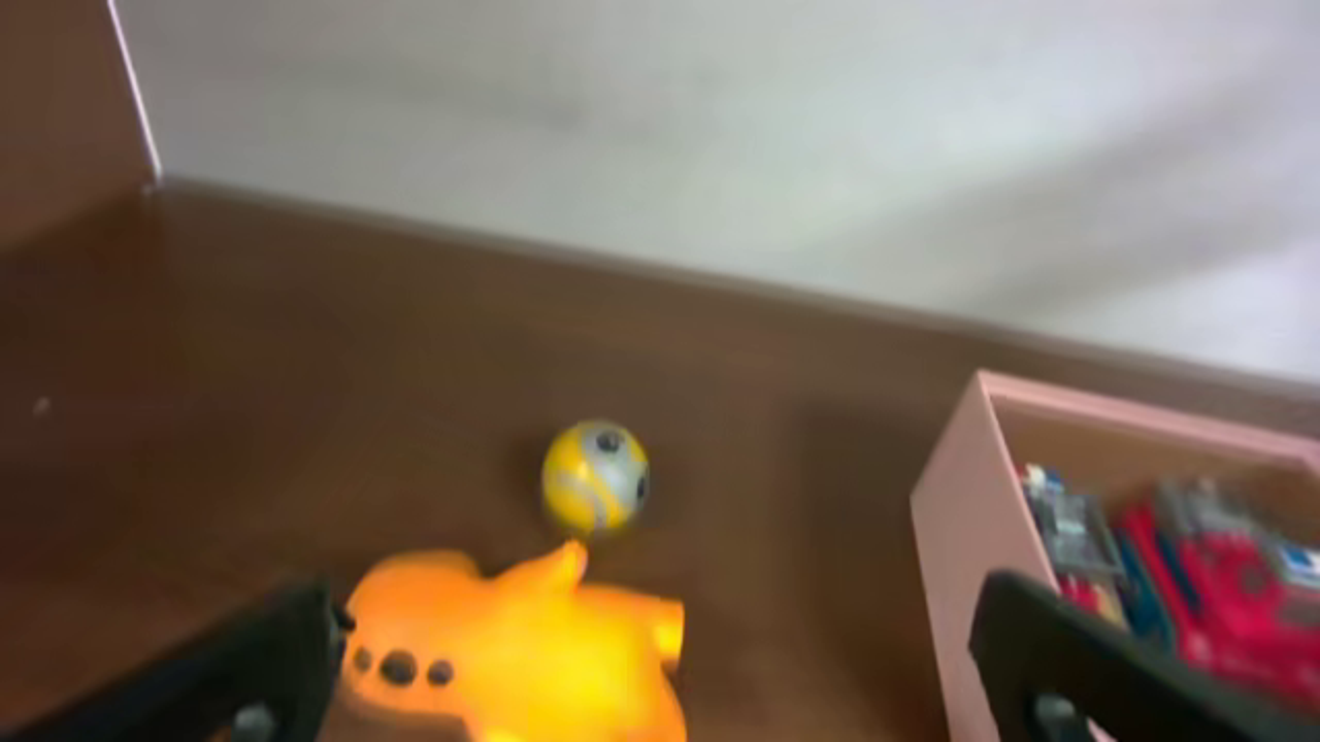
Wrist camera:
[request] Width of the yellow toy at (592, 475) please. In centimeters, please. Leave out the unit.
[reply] 5.5
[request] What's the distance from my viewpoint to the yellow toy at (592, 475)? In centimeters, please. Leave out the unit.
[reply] 34.0
